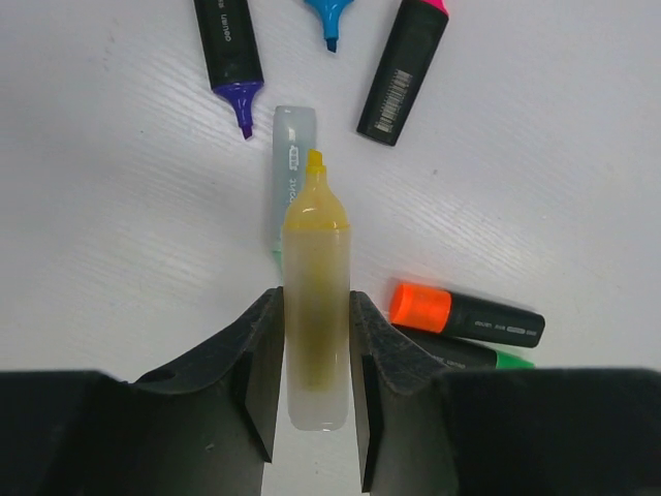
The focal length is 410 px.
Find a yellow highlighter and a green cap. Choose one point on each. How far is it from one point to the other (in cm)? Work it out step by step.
Yellow highlighter: at (315, 227), depth ≈ 13.9 cm
Green cap: at (506, 361), depth ≈ 26.3 cm
Gap in the image plane ≈ 14.3 cm
Depth gap = 26.3 - 13.9 = 12.4 cm
Straight-line distance = sqrt(gap in the image plane^2 + depth gap^2) = sqrt(14.3^2 + 12.4^2) = 18.9 cm
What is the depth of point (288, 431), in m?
0.264
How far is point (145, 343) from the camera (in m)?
0.238
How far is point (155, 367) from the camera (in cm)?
24.2
